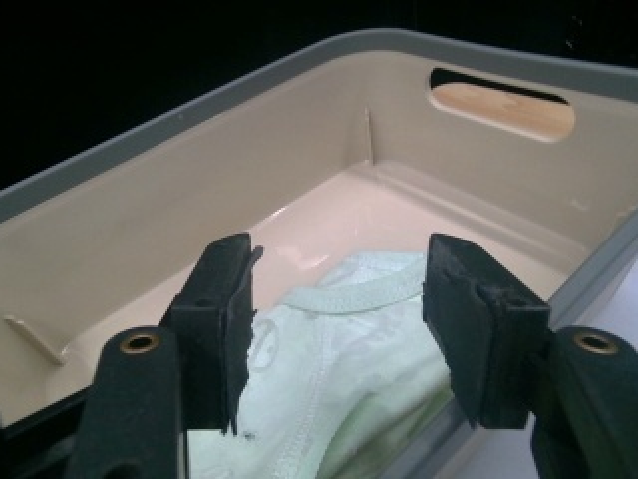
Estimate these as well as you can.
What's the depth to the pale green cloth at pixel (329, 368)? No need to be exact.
159 millimeters
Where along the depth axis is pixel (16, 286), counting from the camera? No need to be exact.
198 millimeters
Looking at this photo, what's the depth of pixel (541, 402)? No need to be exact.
70 millimeters
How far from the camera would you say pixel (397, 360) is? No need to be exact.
152 millimeters
